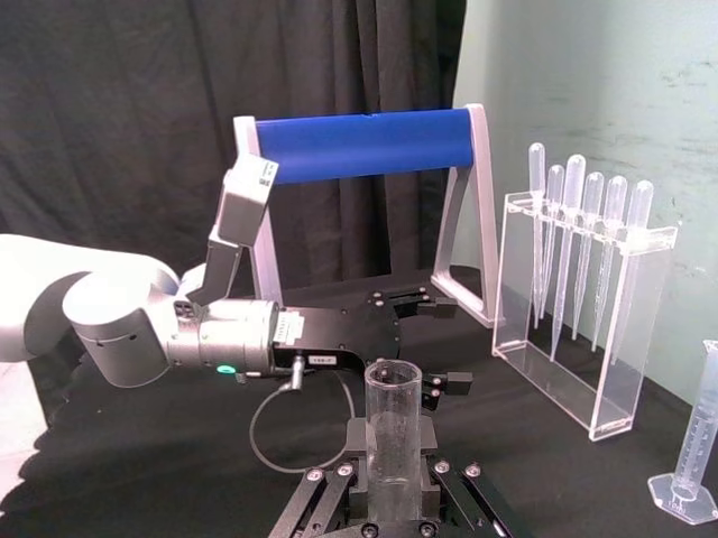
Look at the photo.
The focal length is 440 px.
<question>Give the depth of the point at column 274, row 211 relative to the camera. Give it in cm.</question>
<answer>111.8</answer>
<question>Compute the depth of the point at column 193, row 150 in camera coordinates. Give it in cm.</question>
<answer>108.1</answer>
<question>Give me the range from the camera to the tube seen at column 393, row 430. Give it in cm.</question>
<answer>14.1</answer>
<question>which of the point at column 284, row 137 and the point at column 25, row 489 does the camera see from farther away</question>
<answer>point at column 284, row 137</answer>
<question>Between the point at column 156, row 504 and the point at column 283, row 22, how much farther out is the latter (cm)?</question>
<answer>64.8</answer>
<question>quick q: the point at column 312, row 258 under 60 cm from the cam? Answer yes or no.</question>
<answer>no</answer>
